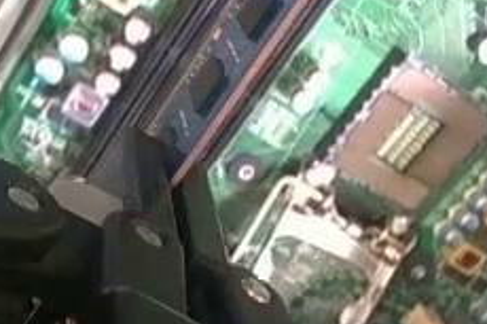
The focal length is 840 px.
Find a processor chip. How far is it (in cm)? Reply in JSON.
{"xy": [416, 132], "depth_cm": 26.4}
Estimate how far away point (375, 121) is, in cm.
26.0
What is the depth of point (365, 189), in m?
0.273
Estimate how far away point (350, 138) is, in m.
0.263
